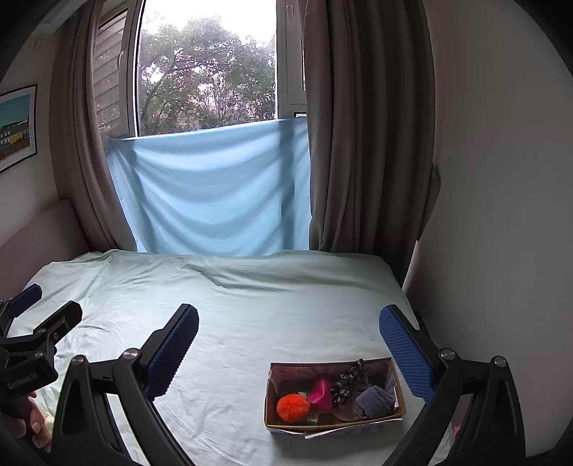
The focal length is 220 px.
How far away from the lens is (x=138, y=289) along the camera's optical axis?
84.1 cm

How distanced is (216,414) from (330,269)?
2.245ft

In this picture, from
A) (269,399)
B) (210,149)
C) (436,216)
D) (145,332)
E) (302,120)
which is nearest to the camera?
(269,399)

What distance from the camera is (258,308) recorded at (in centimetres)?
77.5

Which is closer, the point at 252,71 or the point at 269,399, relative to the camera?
the point at 269,399

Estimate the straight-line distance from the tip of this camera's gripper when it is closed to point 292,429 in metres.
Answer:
0.415

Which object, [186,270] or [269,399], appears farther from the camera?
[186,270]

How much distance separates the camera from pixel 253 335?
0.675 metres

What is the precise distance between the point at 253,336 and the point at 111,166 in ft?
4.315

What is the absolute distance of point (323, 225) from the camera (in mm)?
953

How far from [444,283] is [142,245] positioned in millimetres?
1762

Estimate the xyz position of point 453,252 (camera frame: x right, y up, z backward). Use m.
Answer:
(0.643, -0.026, -0.672)

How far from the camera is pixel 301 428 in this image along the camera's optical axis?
34.2 cm

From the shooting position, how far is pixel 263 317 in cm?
74.1

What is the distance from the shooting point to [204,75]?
82.7 centimetres

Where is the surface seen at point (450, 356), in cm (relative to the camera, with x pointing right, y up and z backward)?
(7.0, -4.7, -6.5)

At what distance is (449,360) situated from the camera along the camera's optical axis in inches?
2.48

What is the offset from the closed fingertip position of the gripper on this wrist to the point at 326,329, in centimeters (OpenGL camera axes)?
(13.0, -23.7, -55.3)

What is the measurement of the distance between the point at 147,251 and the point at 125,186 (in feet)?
1.591

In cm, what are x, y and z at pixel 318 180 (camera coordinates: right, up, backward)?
(12.8, 26.5, -85.7)

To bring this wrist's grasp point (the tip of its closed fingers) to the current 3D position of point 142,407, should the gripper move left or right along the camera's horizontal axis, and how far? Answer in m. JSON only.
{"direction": "left", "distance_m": 0.046}

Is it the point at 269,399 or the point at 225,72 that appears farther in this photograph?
the point at 225,72

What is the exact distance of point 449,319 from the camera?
0.648 metres

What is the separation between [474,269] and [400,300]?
31.4 centimetres

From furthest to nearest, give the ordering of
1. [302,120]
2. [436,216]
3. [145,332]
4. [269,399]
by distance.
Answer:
[302,120]
[436,216]
[145,332]
[269,399]

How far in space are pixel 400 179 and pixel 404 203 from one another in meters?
0.117

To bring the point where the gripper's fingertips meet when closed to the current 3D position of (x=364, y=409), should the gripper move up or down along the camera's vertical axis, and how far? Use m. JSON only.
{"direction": "down", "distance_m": 0.332}
